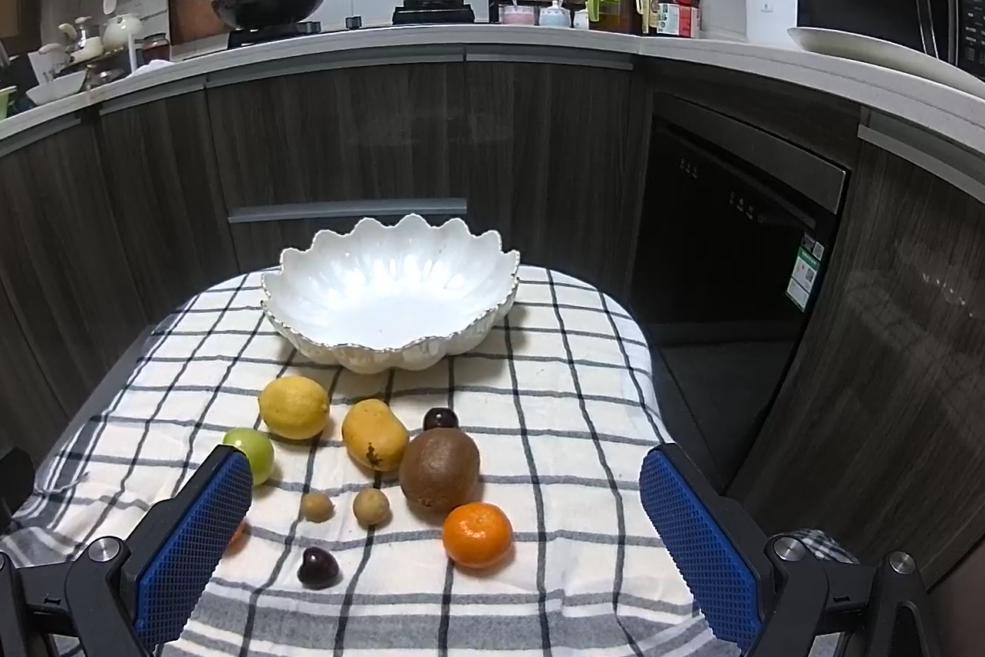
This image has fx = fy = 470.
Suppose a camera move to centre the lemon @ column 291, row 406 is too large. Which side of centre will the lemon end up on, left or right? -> right
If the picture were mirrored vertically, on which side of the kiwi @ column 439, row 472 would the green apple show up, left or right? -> left
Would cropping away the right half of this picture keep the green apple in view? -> yes
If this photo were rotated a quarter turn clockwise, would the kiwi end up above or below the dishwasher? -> above
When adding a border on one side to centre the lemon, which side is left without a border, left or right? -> right
